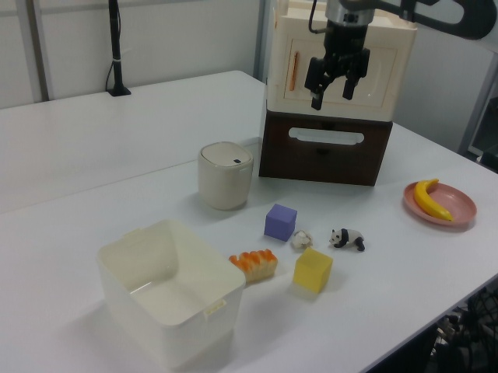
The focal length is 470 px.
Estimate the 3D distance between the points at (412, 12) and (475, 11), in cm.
8.4
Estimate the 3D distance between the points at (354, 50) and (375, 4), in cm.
19.1
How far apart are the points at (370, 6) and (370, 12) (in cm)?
15.4
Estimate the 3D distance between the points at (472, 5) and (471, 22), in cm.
2.1
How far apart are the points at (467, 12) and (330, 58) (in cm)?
31.4
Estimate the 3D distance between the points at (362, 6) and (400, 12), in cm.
6.2
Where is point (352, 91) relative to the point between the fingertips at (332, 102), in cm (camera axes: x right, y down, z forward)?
4.3, -2.4, 0.6
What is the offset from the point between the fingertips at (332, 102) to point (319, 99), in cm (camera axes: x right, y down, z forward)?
-3.4, 0.2, -4.3
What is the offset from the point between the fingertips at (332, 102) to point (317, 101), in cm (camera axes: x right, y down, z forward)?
-3.7, 0.6, -4.3
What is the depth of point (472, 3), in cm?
59.7
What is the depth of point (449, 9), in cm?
61.7
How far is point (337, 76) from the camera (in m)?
0.925
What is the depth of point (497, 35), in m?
0.609
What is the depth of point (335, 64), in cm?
90.2
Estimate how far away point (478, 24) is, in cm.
60.5
